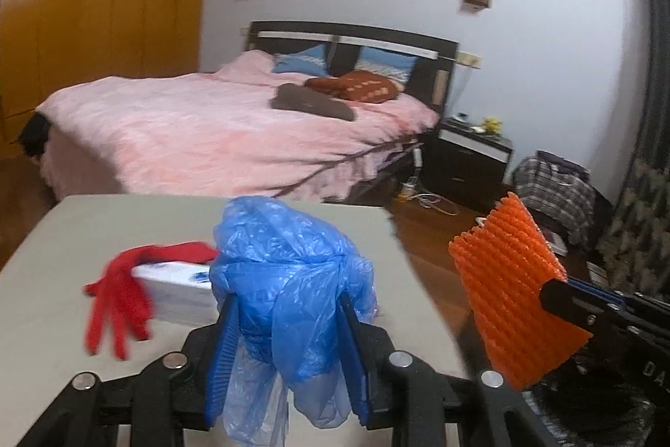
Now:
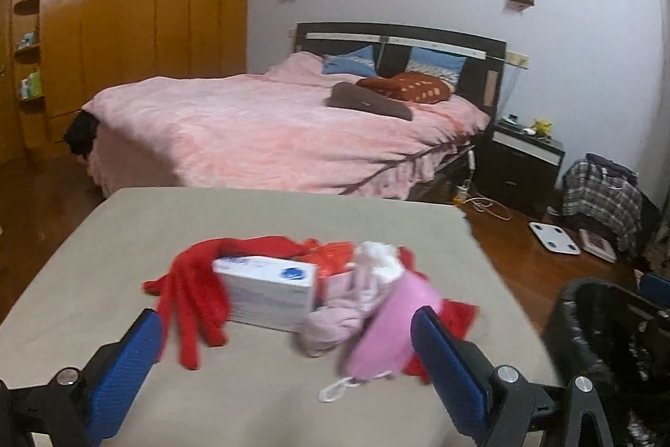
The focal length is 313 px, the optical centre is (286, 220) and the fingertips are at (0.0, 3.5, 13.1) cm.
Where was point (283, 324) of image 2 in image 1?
[198, 321]
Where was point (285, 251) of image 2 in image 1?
[201, 256]
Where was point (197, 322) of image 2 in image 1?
[126, 320]
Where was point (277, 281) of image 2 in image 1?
[187, 284]
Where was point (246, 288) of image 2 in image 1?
[162, 291]
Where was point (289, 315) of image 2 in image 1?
[202, 314]
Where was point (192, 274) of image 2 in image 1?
[120, 278]
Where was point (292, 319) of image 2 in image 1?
[205, 317]
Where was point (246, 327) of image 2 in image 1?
[167, 324]
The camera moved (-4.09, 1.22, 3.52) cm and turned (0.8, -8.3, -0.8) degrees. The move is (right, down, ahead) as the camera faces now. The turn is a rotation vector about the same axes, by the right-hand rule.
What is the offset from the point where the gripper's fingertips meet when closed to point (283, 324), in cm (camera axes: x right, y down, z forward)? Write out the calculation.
Match in image 1: (198, 321)
Lens distortion: too large to triangulate
Depth by eye ≈ 25.2 cm
Right of the camera ≈ -0.3 cm
Down from the camera ≈ 8.7 cm
From the fingertips = (right, down, depth) - fingertips = (-0.3, 8.7, 25.2) - (0.0, 3.5, 13.1) = (-0.3, 5.2, 12.1) cm
Would the fingertips close on that exact spot? no
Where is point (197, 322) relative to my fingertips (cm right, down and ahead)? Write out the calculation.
Match in image 1: (126, 320)
Lens distortion: too large to triangulate
Depth by eye ≈ 23.1 cm
Right of the camera ≈ -7.0 cm
Down from the camera ≈ 8.0 cm
From the fingertips = (right, down, depth) - fingertips = (-7.0, 8.0, 23.1) - (0.0, 3.5, 13.1) = (-7.0, 4.5, 10.0) cm
Would the fingertips close on that exact spot? no
